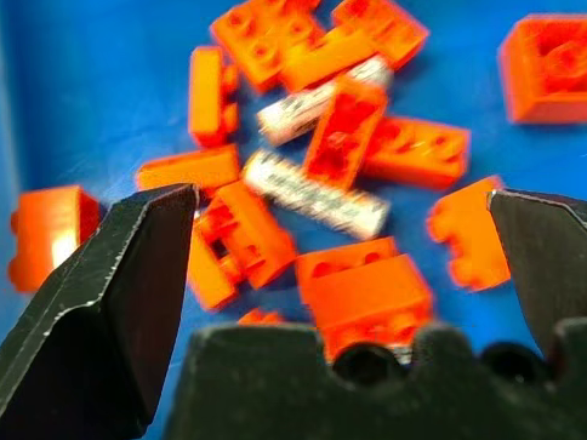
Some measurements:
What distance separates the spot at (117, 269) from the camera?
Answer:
2.5in, roughly.
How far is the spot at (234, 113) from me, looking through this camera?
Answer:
6.3in, roughly.
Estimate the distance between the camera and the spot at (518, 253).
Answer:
3.6in from the camera.
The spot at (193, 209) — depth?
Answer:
Roughly 4.1in from the viewpoint.
